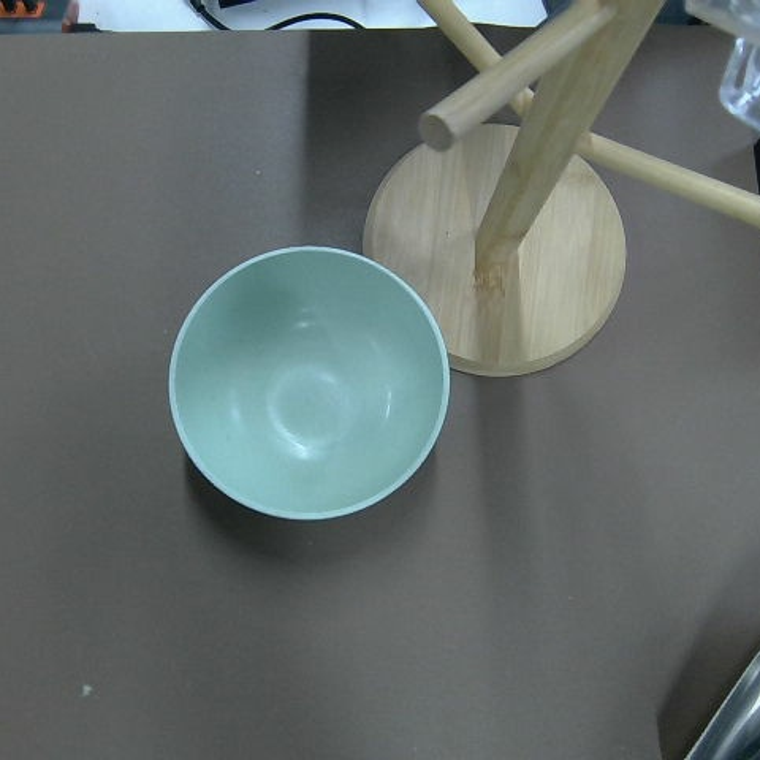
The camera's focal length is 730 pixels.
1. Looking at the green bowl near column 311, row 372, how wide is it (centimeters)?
~13.3 centimeters
